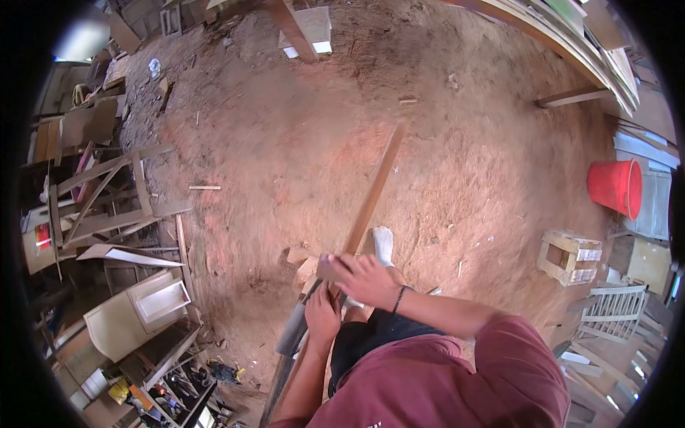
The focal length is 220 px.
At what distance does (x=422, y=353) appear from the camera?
1.408 ft

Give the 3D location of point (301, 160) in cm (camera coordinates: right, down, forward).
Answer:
(-29.0, -35.1, 122.8)

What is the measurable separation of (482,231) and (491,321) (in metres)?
1.089

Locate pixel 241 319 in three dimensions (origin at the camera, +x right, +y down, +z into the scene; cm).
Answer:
(-89.2, 79.8, 148.2)

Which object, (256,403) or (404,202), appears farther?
(256,403)

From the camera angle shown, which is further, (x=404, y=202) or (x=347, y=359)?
(x=404, y=202)

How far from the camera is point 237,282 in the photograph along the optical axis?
141.6 centimetres

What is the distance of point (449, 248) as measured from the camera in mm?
1286

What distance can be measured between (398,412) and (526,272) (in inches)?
65.35

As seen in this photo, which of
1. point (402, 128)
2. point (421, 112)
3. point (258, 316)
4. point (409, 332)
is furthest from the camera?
point (258, 316)

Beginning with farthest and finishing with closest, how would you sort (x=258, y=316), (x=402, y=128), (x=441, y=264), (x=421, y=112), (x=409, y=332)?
(x=258, y=316) > (x=441, y=264) > (x=421, y=112) > (x=409, y=332) > (x=402, y=128)

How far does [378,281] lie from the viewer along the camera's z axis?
46.5 cm

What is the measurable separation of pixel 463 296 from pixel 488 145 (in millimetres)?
1036

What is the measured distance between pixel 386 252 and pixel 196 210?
4.529 ft

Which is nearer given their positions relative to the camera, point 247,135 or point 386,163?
point 386,163

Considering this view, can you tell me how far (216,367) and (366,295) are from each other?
2.167m

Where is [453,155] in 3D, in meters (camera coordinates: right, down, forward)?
(0.614, -0.394, 1.176)

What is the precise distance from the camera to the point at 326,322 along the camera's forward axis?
1.615 ft

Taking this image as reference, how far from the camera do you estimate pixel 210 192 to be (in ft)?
4.248

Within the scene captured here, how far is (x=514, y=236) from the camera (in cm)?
122.4

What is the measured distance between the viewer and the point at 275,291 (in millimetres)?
1417

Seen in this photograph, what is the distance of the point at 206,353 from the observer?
1.543m

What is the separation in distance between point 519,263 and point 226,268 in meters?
2.173
